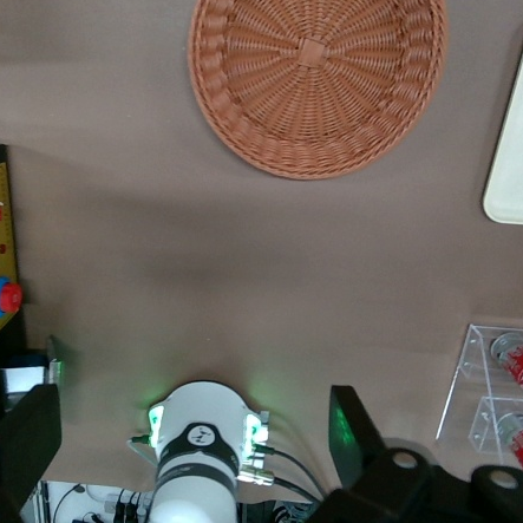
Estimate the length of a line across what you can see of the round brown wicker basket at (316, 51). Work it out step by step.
True span ≈ 28.7 cm
Edge pixels: (190, 67), (440, 67)
Span in the image = 440 - 190 = 250 px
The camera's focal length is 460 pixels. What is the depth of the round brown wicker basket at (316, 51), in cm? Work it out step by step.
Depth = focal length * true span / span in the image = 460 * 28.7 / 250 = 52.8 cm
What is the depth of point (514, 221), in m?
0.632
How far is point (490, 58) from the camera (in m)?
0.564
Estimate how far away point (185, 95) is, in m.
0.598
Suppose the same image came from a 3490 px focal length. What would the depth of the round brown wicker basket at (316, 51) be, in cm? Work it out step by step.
Depth = focal length * true span / span in the image = 3490 * 28.7 / 250 = 400.7 cm
